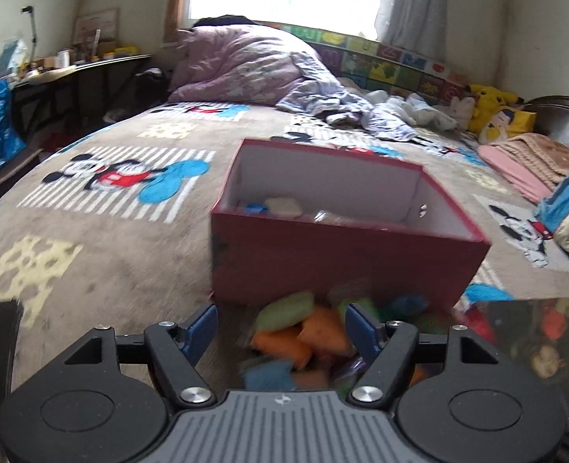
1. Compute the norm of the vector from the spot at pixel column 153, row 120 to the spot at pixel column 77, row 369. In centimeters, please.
About 94.3 cm, straight-line.
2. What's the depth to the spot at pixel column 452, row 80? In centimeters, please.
It's 148.4 cm away.
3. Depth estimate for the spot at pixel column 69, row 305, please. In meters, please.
Estimated at 0.234 m.
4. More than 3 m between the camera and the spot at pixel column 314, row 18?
No.
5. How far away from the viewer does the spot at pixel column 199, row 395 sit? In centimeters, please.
Approximately 5.9 cm.
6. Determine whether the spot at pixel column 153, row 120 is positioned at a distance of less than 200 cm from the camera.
Yes.
